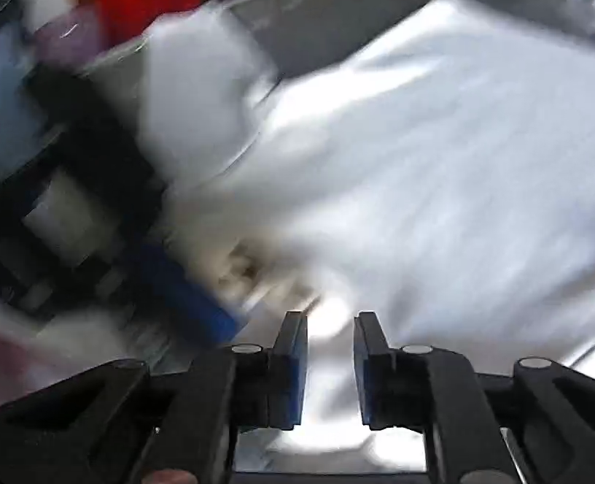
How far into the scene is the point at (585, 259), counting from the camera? I'd estimate 21.7 cm.
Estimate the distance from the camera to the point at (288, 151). About 30.6 cm.
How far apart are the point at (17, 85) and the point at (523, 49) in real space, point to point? About 33.5 cm apart.
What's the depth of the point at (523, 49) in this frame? Its depth is about 35.7 cm.
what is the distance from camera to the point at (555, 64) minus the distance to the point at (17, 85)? About 12.6 cm.
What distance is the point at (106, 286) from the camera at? The depth is 18.7 cm.
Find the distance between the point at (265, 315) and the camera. About 21.9 cm from the camera.
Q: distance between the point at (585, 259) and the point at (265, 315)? About 14.3 cm, straight-line.
